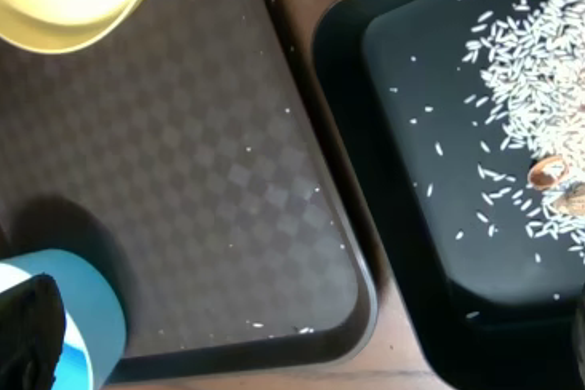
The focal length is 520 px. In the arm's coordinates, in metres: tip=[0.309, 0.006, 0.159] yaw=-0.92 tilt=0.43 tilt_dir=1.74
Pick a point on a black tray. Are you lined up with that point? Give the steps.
Black tray: pixel (392, 32)
Where the gripper would land: (445, 133)
Error right in the image ≈ -0.026 m
Error up in the image ≈ 0.046 m
Image right, in the arm's axes = (cos(yaw), sin(yaw)) = (cos(-0.92), sin(-0.92)) = (0.606, -0.796)
Image up, in the arm's axes = (-sin(yaw), cos(yaw)) = (0.796, 0.606)
Move = error right × image right + error up × image up = -0.026 × (0.606, -0.796) + 0.046 × (0.796, 0.606) = (0.021, 0.049) m
New position = tip + move = (0.309, 0.006) + (0.021, 0.049) = (0.330, 0.055) m
Length of the move = √(0.021² + 0.049²) = 0.053 m
Lined up (within 0.02 m)? 0.053 ≥ 0.02, so no
